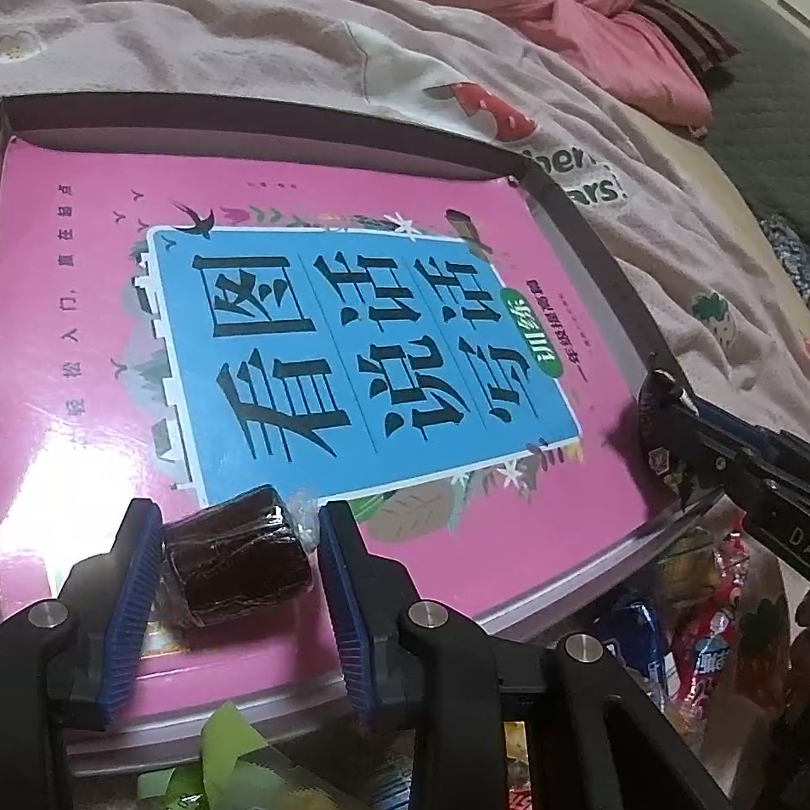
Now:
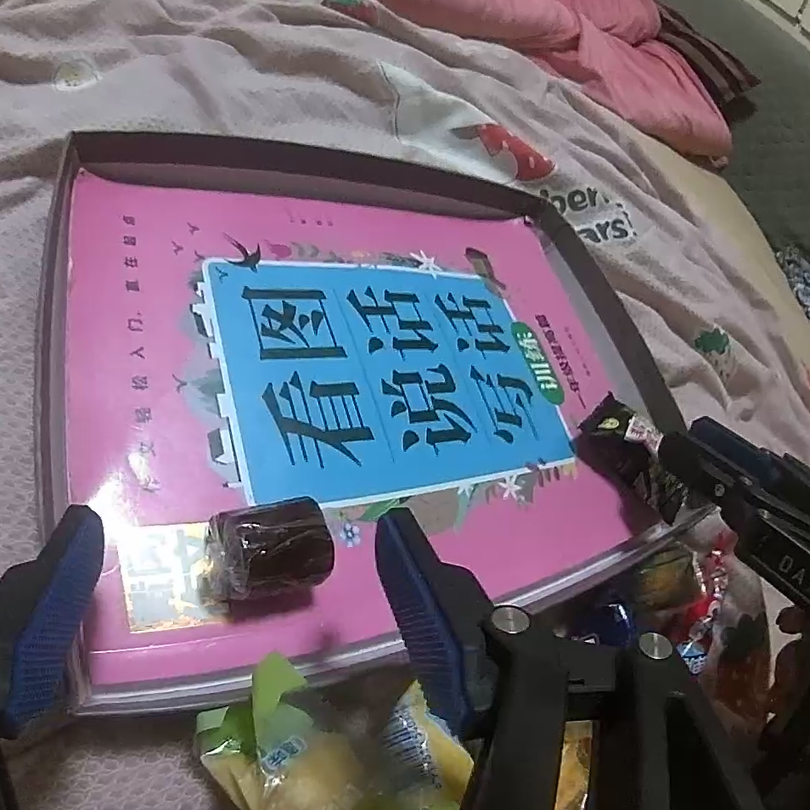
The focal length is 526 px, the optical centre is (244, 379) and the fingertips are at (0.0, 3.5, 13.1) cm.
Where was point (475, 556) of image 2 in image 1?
[470, 555]
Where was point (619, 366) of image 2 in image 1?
[620, 335]
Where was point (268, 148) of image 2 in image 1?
[223, 105]
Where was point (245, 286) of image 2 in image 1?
[196, 255]
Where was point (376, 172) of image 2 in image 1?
[344, 130]
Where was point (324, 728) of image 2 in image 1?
[295, 788]
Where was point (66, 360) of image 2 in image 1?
out of view
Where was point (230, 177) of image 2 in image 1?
[180, 139]
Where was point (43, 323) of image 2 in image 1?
out of view
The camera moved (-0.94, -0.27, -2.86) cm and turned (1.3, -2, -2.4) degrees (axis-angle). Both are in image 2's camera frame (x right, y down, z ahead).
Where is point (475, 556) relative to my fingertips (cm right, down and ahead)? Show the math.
Same point in image 1: (470, 555)
Lens distortion: large, but it mostly cancels out here
Without the rotation = (470, 555) rotated by (-1.3, 2, 2.4) degrees = (486, 581)
Parallax in y = 581 − 556 = 25 px
Pixels from centre = 581 − 379 = 202 px
Depth = (focal length × move down − pixels from centre × move ahead) ÷ parallax = (526 × (-0.27) − 202 × (-2.86)) ÷ 25 = (-142.02 − (-577.72)) ÷ 25 = 435.7 ÷ 25 = 17.4 cm
Right of the camera ≈ 8.6 cm
Down from the camera ≈ 6.6 cm
Offset = (right, down, depth) − fingertips = (8.6, 6.6, 17.4) − (0.0, 3.5, 13.1) = (8.6, 3.1, 4.3) cm
Would closing now pinch that exact spot? no
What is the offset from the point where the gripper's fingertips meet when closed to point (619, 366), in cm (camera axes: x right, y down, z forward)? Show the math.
Same point in image 1: (620, 335)
Lens distortion: too large to triangulate
Depth ≈ 25.0 cm
Right of the camera ≈ 21.9 cm
Down from the camera ≈ -0.8 cm
Offset = (right, down, depth) − fingertips = (21.9, -0.8, 25.0) − (0.0, 3.5, 13.1) = (21.9, -4.3, 11.9) cm
Would closing now pinch that exact spot? no
